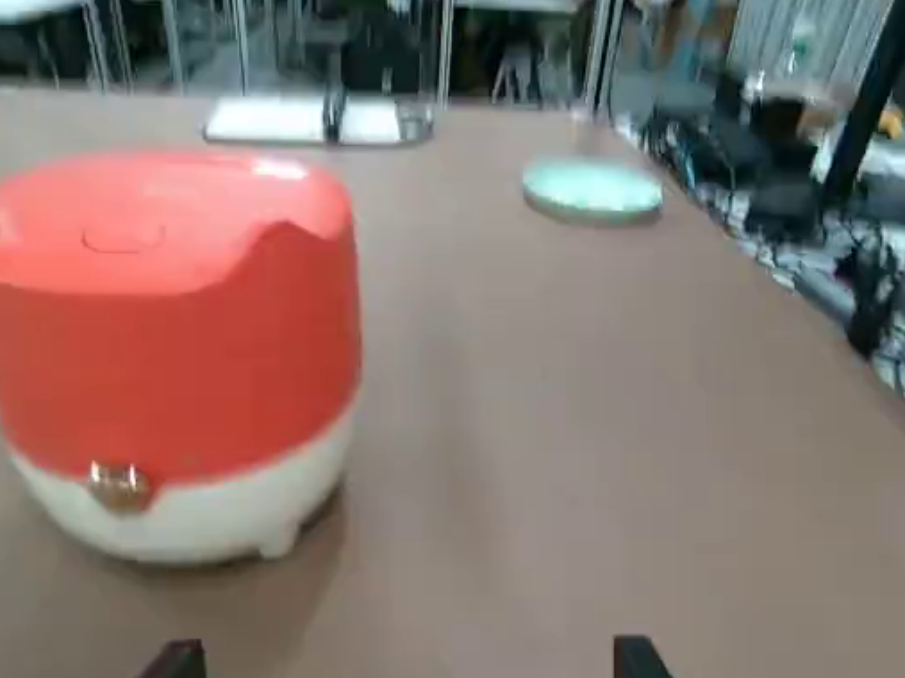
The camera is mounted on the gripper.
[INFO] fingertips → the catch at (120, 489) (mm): 196
